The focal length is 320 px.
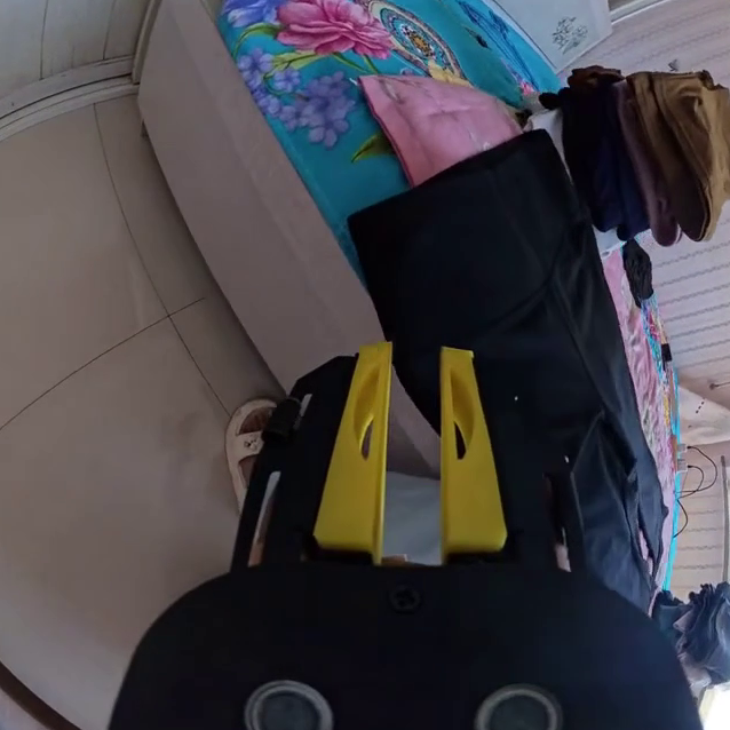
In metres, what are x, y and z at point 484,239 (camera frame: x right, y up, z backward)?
(0.105, 0.113, -0.262)

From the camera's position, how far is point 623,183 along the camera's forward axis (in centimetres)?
32.7

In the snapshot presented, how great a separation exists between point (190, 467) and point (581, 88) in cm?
101.3

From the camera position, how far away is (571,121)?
1.049 feet

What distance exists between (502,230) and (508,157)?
9.5cm

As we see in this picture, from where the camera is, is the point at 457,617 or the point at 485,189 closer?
the point at 457,617

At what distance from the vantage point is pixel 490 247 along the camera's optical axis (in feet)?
0.867

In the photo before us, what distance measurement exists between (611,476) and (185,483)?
77.0 centimetres

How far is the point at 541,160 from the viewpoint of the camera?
299 millimetres

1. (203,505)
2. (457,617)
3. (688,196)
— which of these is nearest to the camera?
(457,617)

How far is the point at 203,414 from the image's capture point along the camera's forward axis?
0.671 metres

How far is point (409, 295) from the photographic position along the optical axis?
0.264 m

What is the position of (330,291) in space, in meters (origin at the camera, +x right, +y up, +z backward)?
(-0.036, 0.073, -0.319)

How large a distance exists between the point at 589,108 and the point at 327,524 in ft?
1.842

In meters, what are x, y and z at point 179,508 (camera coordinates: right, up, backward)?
(-0.404, -0.304, -0.601)

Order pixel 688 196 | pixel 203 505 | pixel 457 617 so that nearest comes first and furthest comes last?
1. pixel 457 617
2. pixel 688 196
3. pixel 203 505

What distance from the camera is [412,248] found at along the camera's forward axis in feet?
0.833

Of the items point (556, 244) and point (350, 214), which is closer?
point (350, 214)

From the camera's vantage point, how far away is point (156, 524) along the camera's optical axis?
0.564 metres

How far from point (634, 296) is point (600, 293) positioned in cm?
65.4

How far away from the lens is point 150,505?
0.567 metres

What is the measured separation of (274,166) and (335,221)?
0.093 meters

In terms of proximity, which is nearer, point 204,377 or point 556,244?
point 556,244
